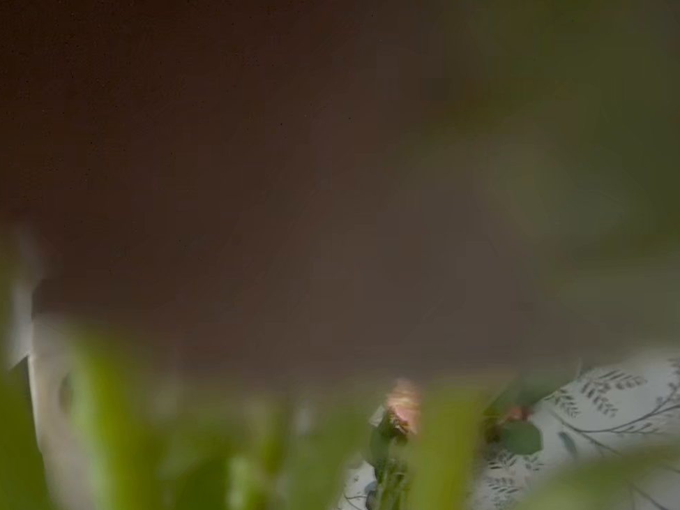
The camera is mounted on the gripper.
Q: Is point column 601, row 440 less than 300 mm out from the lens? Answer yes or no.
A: No.
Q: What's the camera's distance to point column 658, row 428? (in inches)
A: 15.4
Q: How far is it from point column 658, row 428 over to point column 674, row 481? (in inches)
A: 1.7
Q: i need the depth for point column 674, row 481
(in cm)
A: 35.6
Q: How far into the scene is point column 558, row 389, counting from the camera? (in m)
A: 0.485
